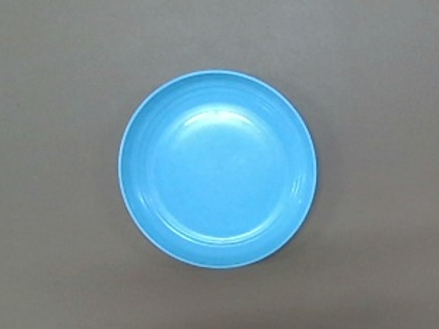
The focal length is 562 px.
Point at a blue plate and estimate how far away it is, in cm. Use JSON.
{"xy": [218, 171], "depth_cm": 57.6}
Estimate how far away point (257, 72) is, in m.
0.562
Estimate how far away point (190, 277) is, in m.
0.606
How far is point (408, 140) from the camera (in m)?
0.579
